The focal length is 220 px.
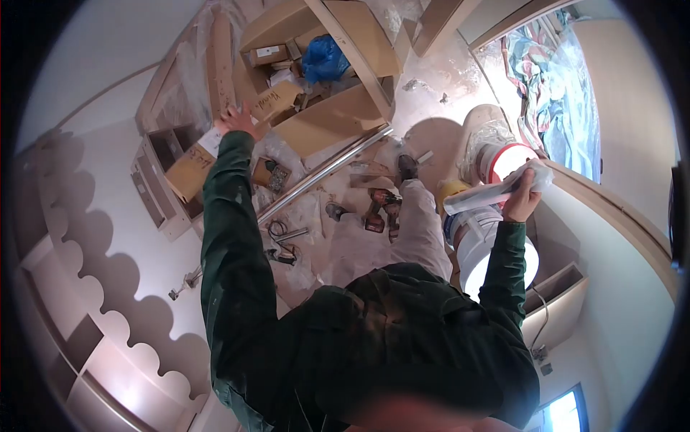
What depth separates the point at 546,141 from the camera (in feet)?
2.560

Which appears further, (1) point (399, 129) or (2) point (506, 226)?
(1) point (399, 129)

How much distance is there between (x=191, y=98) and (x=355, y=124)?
1137mm

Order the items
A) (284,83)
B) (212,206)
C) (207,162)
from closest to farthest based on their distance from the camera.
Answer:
1. (212,206)
2. (207,162)
3. (284,83)

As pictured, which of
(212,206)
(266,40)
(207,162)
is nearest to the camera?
(212,206)

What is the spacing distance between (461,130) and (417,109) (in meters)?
0.259

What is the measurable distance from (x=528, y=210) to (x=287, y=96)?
64.0cm

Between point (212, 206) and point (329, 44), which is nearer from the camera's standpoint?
point (212, 206)

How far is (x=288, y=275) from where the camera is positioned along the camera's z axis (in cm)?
156.9

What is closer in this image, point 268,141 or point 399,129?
point 399,129

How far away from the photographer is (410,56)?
2.844 ft

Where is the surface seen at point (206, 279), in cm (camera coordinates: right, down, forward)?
(-20.7, 9.1, 26.8)

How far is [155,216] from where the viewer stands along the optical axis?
90.1 cm

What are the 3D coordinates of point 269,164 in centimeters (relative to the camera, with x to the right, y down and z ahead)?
(-47.1, -31.6, 125.7)

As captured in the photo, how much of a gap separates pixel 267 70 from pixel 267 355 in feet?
4.220

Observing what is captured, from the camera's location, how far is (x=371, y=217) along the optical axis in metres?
1.282

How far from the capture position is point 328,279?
62.4cm

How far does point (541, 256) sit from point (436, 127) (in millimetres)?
1214

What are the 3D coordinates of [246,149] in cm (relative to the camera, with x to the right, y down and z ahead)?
(-19.8, -13.3, 38.7)

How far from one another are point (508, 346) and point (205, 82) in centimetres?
165.1

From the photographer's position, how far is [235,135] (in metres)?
0.391

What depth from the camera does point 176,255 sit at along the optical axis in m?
1.048

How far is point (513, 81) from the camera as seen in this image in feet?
2.466
